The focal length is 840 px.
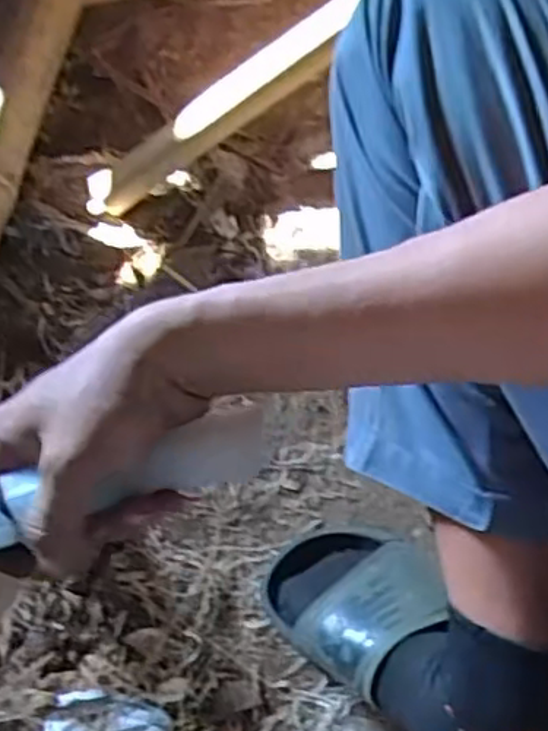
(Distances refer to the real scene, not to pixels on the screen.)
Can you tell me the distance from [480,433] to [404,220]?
132 mm

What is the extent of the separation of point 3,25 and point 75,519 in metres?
0.766

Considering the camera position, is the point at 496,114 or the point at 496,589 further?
the point at 496,589

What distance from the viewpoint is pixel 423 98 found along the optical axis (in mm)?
456

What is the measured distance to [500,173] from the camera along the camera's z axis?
437mm

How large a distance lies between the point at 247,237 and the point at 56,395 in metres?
0.477

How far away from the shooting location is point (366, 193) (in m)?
0.515

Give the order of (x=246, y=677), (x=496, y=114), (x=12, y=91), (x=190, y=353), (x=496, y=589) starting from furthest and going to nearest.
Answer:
(x=12, y=91)
(x=246, y=677)
(x=496, y=589)
(x=496, y=114)
(x=190, y=353)

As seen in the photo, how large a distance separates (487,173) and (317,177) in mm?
432

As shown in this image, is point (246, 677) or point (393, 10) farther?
point (246, 677)

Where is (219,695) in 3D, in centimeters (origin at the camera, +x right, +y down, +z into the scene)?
(-4.5, 27.1, 67.8)

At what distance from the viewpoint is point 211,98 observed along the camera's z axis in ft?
2.715

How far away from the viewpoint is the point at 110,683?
681 mm

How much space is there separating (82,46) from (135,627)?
704mm

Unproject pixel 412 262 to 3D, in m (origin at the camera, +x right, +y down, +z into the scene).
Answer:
(0.061, -0.045, 0.370)

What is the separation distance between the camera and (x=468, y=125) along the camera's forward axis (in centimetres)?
44.5

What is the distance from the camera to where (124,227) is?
900 mm

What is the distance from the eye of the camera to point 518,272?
0.344m

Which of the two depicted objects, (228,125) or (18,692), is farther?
(228,125)

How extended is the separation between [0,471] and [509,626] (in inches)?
12.14

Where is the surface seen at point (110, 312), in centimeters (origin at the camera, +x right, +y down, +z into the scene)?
(-16.3, -5.2, 86.6)

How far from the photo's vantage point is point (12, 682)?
690mm

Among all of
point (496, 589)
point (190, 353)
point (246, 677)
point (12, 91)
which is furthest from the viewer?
point (12, 91)
